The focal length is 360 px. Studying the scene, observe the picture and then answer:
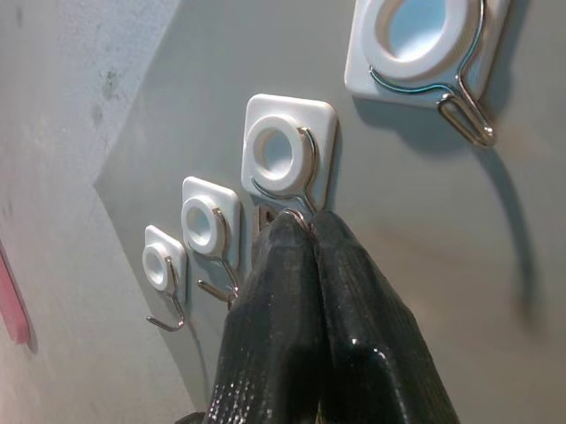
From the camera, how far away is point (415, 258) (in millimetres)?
112

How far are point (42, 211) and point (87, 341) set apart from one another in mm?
138

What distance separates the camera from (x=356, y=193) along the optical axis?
4.80 inches

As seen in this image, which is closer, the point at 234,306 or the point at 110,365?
the point at 234,306

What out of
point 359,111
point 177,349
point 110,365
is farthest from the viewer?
point 110,365

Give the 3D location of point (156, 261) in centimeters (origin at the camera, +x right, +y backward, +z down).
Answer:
(-7.5, -21.3, 3.1)

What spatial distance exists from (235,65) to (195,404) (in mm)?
216

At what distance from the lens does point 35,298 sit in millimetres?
441

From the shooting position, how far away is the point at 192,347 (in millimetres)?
224

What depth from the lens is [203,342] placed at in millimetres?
215

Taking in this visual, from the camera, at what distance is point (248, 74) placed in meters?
0.144

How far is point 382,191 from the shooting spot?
11.5cm

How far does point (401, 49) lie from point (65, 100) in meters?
0.265

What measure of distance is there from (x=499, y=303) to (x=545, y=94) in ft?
0.181

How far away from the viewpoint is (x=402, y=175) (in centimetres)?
11.0

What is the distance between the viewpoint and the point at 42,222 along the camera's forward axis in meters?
0.366

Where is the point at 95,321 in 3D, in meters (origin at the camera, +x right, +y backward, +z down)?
(-0.174, -0.331, 0.104)

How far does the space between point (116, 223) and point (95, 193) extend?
33 mm

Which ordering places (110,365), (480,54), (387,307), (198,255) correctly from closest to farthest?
(387,307) < (480,54) < (198,255) < (110,365)

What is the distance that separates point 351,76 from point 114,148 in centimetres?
18.1

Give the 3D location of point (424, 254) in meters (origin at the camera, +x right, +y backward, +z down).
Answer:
(0.044, -0.110, 0.014)

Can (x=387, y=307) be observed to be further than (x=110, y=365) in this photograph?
No

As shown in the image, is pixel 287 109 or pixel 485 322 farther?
pixel 287 109
